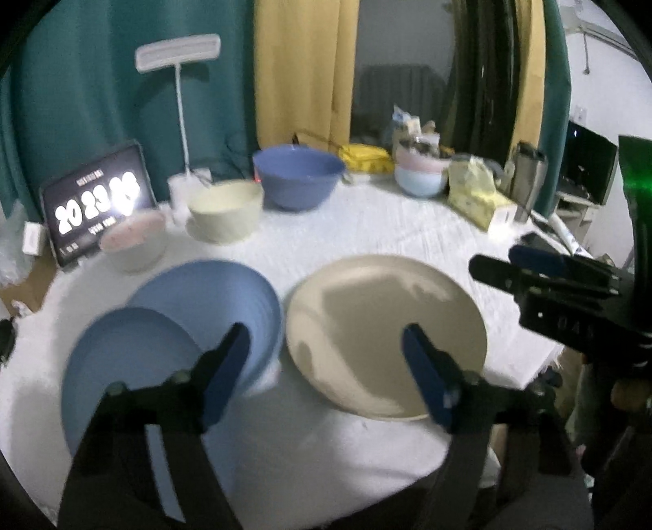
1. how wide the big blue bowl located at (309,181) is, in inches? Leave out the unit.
5
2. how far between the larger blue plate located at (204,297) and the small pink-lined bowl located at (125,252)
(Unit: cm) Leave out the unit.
14
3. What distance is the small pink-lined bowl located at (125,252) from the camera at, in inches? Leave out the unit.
10
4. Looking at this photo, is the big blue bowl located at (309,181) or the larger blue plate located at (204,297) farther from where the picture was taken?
big blue bowl
